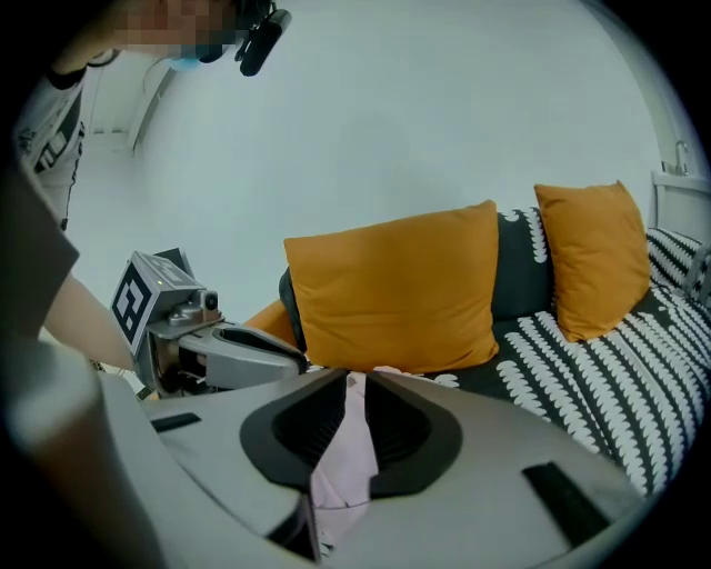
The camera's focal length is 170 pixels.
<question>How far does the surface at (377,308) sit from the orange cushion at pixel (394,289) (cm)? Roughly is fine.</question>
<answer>5</answer>
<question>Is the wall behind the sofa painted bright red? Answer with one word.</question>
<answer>No</answer>
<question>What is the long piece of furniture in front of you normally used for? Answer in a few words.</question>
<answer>Sitting or lounging on</answer>
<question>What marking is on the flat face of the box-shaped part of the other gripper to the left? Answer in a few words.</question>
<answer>A black-and-white square marker</answer>
